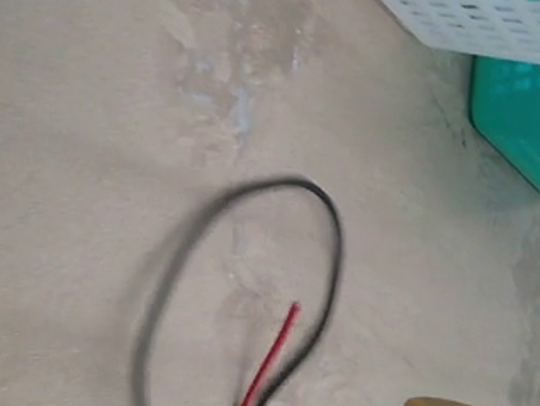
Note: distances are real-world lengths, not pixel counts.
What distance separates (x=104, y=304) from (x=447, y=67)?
0.274 meters

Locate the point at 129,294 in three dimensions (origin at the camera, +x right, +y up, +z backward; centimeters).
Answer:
(-4.2, -2.8, -19.7)

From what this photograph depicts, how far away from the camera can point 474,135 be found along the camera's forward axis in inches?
16.99

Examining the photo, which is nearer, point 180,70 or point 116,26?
point 116,26

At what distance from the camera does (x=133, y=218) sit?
0.197 metres

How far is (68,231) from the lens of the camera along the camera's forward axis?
177mm

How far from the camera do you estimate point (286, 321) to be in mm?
265

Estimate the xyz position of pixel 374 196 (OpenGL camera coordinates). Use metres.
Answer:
(0.048, 0.003, -0.325)

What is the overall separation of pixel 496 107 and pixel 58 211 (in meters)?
0.304

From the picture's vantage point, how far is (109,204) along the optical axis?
0.620 ft

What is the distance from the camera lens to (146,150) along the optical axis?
0.659ft

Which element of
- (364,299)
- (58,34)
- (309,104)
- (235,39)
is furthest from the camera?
(364,299)

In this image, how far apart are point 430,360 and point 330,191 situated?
0.146 m

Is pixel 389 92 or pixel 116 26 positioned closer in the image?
pixel 116 26

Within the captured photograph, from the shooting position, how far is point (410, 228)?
1.173 feet

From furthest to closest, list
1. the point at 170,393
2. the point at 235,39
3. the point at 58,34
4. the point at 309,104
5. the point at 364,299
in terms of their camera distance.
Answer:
1. the point at 364,299
2. the point at 309,104
3. the point at 235,39
4. the point at 170,393
5. the point at 58,34

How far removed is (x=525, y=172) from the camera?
48.6cm

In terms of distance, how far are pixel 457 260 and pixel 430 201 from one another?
54 millimetres

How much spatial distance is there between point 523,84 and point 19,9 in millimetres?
307

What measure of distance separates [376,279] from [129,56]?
0.593ft

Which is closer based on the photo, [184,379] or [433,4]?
[184,379]

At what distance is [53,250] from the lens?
17.3 cm

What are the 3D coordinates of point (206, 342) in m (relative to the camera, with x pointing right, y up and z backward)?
(-0.022, -0.047, -0.226)
